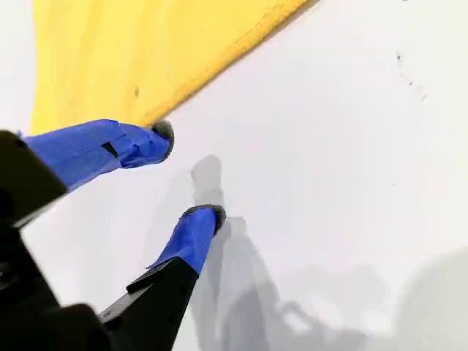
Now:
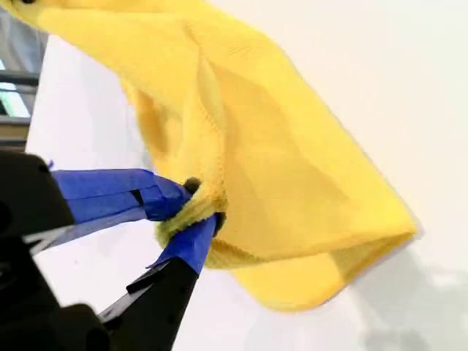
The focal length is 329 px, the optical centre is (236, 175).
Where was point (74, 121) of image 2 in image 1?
out of view
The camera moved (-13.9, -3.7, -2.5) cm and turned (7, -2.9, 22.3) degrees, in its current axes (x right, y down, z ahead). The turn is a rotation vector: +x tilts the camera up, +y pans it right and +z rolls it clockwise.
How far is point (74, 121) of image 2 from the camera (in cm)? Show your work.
In image 1: out of view, so can't triangulate
Depth ≈ 47.4 cm
